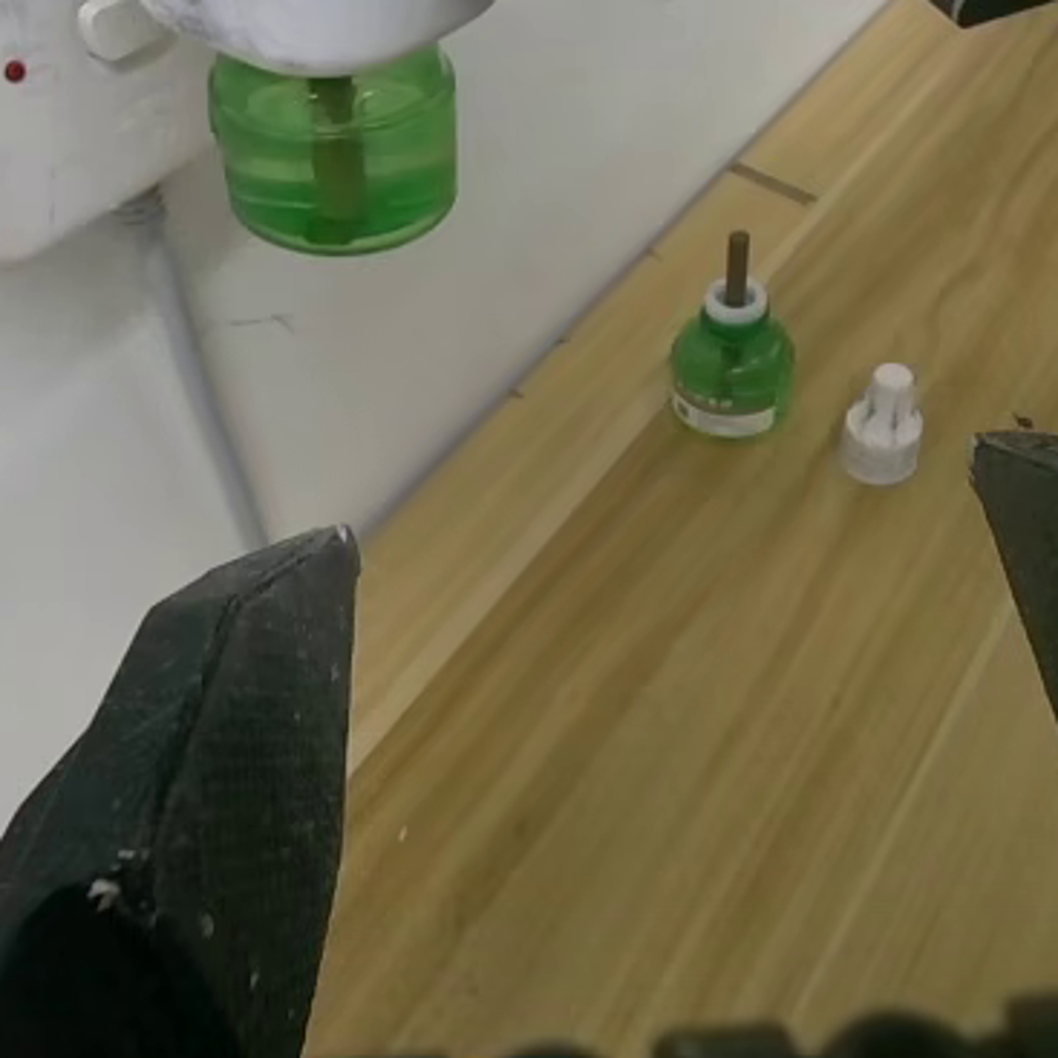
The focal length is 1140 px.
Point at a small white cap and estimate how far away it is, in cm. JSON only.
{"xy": [886, 422], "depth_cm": 40.8}
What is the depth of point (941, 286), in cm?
48.3
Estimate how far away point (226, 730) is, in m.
0.07
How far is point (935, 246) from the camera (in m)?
0.50
